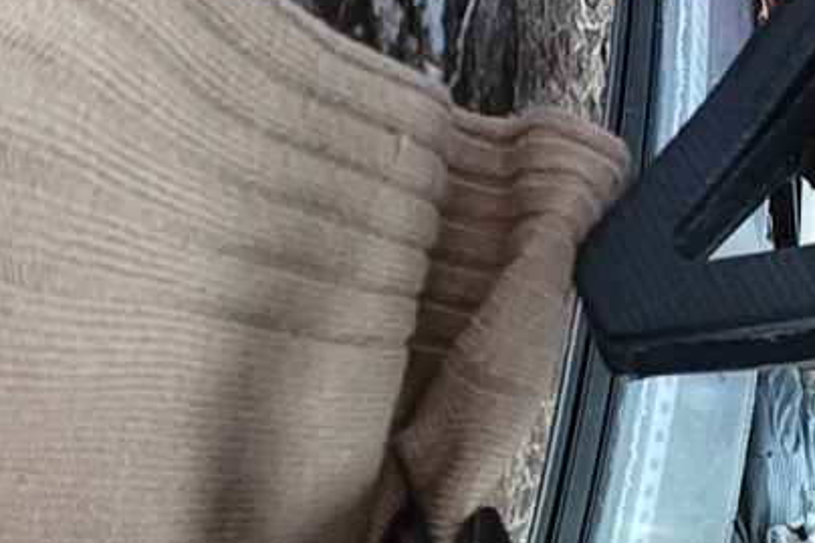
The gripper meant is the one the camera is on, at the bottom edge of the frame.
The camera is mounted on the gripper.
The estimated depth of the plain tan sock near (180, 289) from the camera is 6.8 cm.
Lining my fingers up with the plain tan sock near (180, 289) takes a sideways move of 2.8 cm to the left.
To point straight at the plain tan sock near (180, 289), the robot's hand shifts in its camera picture up.
